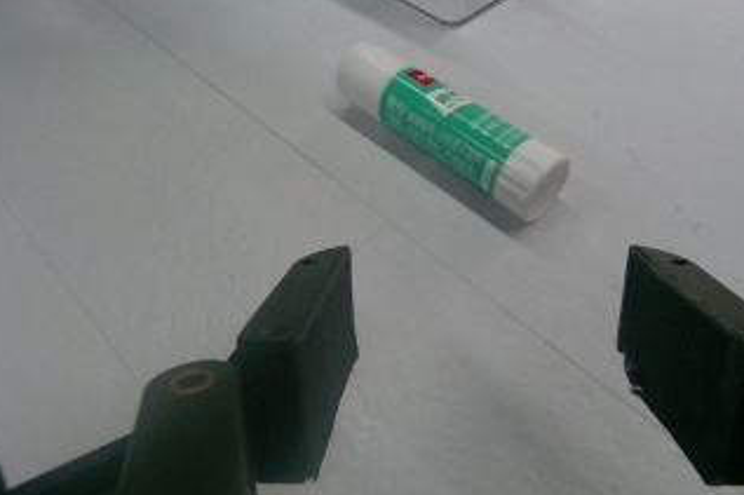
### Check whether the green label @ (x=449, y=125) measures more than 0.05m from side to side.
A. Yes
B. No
B

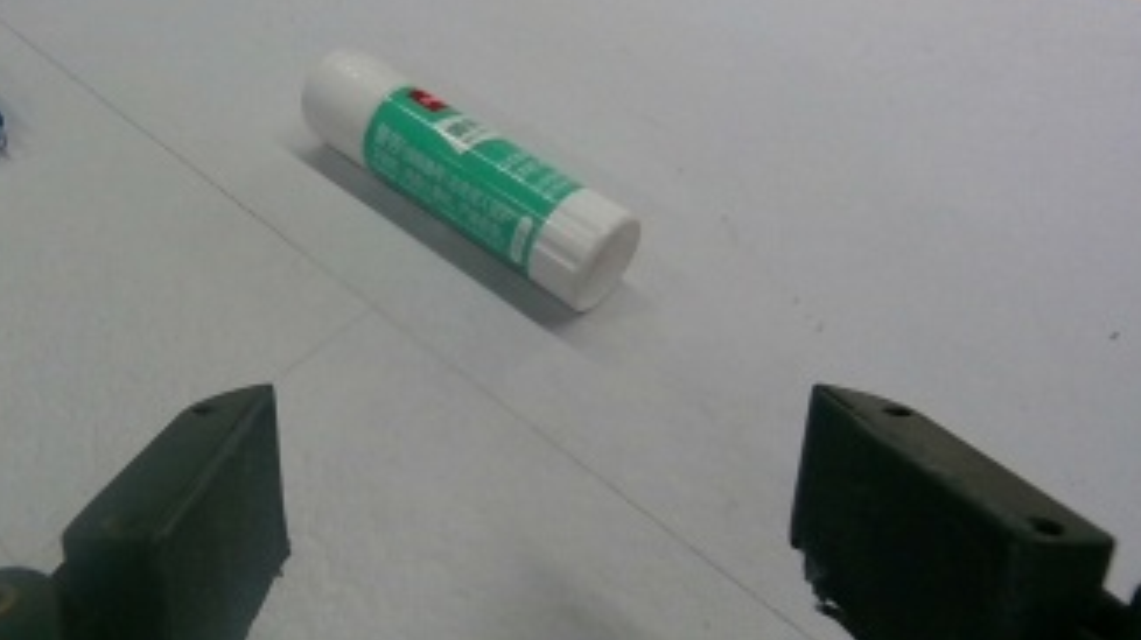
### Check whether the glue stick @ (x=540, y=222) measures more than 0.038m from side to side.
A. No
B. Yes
A

